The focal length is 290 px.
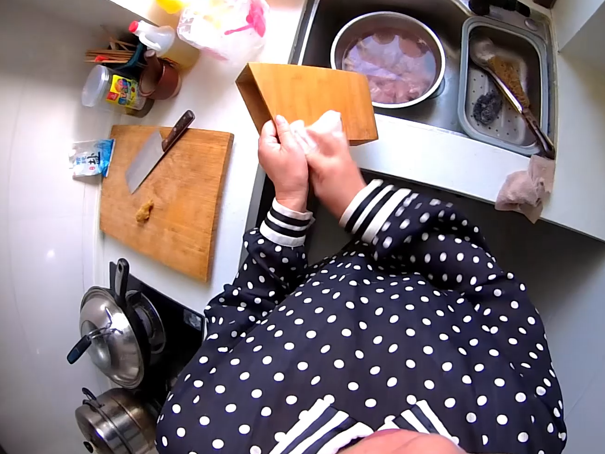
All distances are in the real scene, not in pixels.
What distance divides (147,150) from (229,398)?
2.232 ft

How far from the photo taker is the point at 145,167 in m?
0.67

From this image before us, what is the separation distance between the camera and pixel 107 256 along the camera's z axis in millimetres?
828

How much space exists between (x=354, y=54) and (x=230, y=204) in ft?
1.74

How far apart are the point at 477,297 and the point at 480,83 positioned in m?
0.56

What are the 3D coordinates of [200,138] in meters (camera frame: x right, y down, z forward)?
(-0.236, -0.203, 0.608)

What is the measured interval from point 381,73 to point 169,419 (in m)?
0.83

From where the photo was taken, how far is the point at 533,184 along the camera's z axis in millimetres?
396

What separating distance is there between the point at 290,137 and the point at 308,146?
26mm

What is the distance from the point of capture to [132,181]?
701 mm

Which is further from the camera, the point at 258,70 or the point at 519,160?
the point at 519,160

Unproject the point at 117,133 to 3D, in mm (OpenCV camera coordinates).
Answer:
(-595, -295, 738)

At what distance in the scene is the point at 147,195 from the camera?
27.03 inches

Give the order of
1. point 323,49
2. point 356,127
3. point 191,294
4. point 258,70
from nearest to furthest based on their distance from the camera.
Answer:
point 258,70 → point 356,127 → point 323,49 → point 191,294

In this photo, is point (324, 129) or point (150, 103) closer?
point (324, 129)

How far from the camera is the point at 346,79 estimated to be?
419 millimetres

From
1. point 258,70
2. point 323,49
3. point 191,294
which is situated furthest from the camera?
point 191,294

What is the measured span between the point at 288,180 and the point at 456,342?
263 millimetres

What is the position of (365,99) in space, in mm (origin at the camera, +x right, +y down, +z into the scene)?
(105, -215, 439)

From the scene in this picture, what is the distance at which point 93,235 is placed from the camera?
808 millimetres

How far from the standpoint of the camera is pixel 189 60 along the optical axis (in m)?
0.62

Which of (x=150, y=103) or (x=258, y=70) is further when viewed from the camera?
(x=150, y=103)

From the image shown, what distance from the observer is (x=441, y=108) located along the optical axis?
2.243 feet
